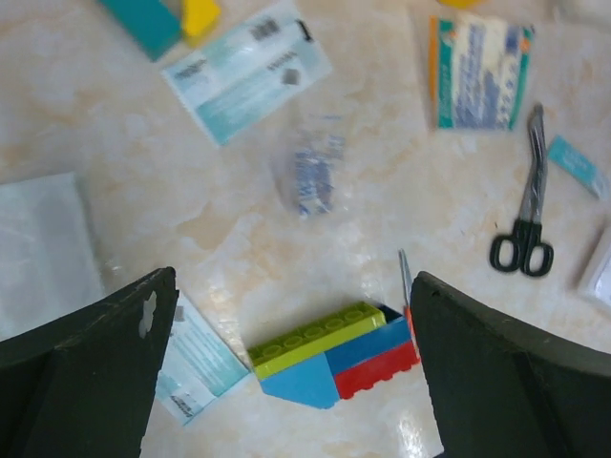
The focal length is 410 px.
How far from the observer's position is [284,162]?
0.955 feet

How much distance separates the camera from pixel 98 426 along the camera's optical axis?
0.295 ft

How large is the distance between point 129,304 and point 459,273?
29.4 cm

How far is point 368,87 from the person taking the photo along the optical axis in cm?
30.6

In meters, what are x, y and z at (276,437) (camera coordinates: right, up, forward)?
(-0.022, -0.156, 0.306)

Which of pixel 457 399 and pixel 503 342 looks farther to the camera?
pixel 457 399

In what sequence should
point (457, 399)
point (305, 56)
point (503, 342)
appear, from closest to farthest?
point (503, 342), point (457, 399), point (305, 56)

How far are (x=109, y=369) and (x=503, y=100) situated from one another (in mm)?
340

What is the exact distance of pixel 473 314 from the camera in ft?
0.340

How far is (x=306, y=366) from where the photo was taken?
0.275 meters

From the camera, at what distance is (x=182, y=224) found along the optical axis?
273 millimetres

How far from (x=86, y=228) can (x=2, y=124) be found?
7.8cm

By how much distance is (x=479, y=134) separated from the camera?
0.338 m

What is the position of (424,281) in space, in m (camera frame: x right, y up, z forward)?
(0.039, -0.017, 0.136)

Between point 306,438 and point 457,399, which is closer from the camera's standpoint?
point 457,399

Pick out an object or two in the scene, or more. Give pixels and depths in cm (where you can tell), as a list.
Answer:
- red scissors (405, 277)
- toy block (338, 352): 28.1 cm

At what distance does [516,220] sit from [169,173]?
0.283 metres

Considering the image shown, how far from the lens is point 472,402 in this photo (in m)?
0.099
